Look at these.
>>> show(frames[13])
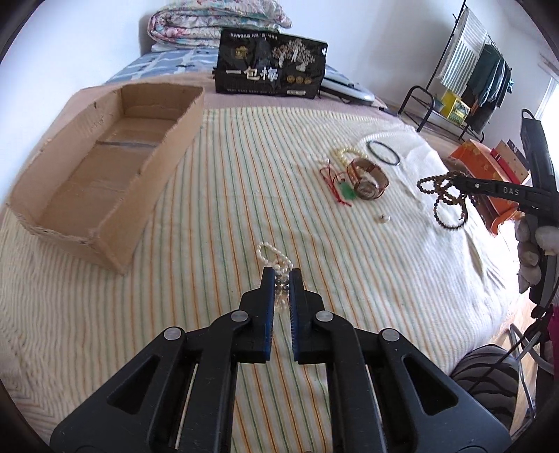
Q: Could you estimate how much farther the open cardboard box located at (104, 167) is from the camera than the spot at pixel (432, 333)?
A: 3.3 centimetres.
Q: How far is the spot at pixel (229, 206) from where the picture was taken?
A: Around 21.2 centimetres.
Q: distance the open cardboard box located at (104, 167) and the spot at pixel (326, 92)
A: ~51.8 centimetres
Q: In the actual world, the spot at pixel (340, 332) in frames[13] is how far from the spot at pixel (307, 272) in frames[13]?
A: ~12.2 centimetres
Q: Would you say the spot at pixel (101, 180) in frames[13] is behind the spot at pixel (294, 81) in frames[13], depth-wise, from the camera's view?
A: No.
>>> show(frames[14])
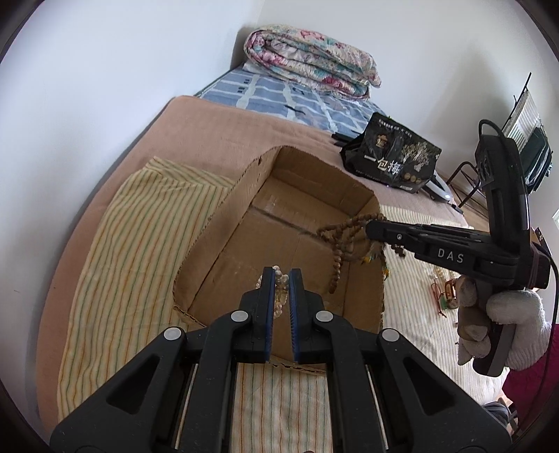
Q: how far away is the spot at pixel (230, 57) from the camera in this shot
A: It's roughly 77.7 centimetres from the lens.
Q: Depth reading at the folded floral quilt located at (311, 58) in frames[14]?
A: Roughly 85.9 centimetres.
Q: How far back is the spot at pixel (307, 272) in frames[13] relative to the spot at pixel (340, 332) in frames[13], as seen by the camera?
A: 12.2 centimetres more distance.
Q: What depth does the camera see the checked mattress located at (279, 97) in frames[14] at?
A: Roughly 70.4 centimetres from the viewpoint.
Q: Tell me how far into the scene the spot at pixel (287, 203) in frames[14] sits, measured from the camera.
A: Depth: 30.9 centimetres.
